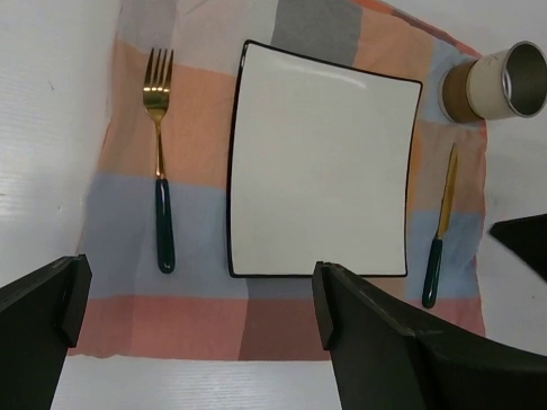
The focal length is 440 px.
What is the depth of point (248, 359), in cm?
41.9
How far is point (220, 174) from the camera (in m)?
0.398
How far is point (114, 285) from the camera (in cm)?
36.9
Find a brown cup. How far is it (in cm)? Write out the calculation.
Pixel: (498, 81)
Edge pixels: (491, 54), (497, 120)
Apparent size = √((497 − 491)² + (120 − 54)²) = 66 px
True size ≈ 6.9 cm
Distance = focal length × true size / apparent size = 440 × 6.9 / 66 = 46.0 cm
